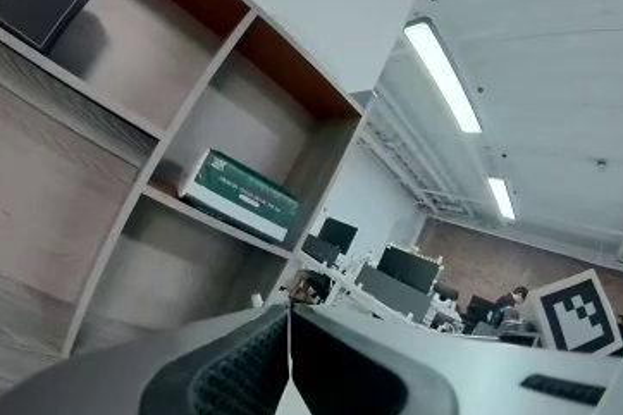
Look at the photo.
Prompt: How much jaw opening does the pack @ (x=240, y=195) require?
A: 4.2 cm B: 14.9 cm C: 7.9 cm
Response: C

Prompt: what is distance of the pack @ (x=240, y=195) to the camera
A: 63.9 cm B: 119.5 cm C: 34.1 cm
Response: C

